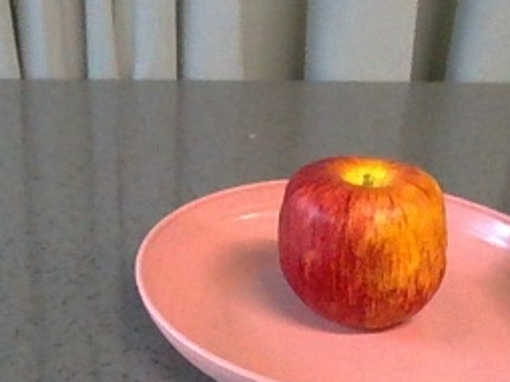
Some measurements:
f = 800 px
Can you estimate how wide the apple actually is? about 6.7 centimetres
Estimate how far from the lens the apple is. about 30.4 centimetres
